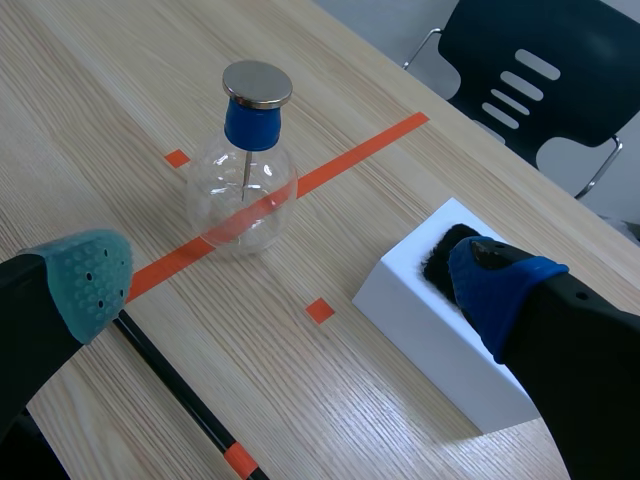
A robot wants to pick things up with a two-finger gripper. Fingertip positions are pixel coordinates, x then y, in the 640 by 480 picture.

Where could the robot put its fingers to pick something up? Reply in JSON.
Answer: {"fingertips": [[211, 133], [302, 122]]}

